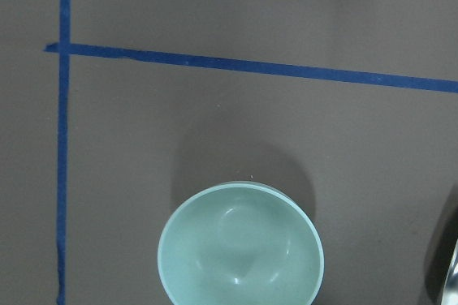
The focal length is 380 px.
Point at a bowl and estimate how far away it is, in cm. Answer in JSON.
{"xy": [240, 259], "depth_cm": 35.6}
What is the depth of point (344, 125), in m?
0.338
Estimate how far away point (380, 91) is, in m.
0.330
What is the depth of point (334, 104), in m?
0.334
